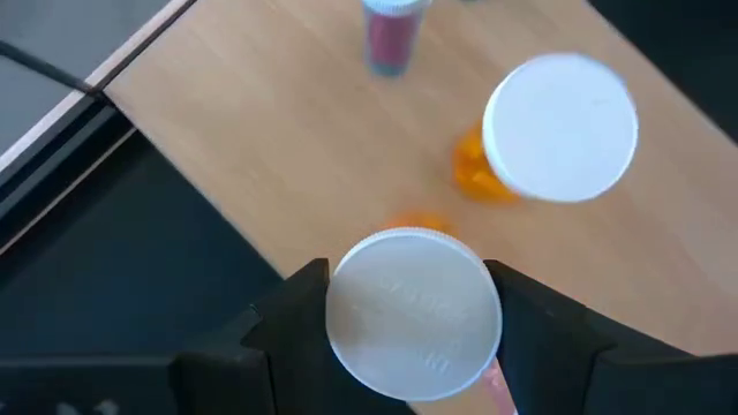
Operator: To get to the pink bottle at (391,37), must the orange bottle at (551,136) move right or left in the picture?
Robot: Left
Operator: Down or up in the image: which way moves the gripper toward the pink bottle at (391,37)?
Robot: Up
Operator: quick one: in the image, would the orange bottle at (551,136) go down or up to get to the pink bottle at (391,37)?
Robot: Up
Operator: If the gripper moves 30 mm straight forward, do its fingertips undershoot the position level with the orange bottle at (551,136)? Yes or no?
Robot: No
